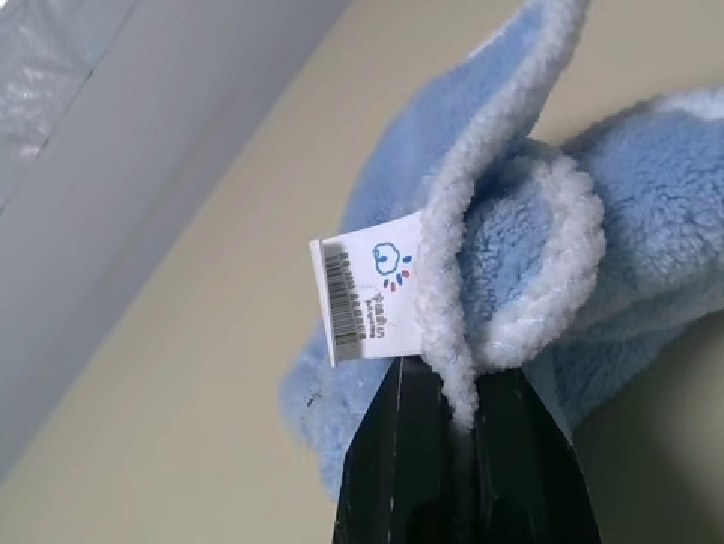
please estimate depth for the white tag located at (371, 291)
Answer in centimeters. 11.5 centimeters
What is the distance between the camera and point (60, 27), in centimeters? 74.5 centimeters
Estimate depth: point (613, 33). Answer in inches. 10.2 inches
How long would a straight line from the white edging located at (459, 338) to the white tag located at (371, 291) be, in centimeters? 2.4 centimeters
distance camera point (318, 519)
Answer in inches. 8.6 inches
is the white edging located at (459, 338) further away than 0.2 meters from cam no
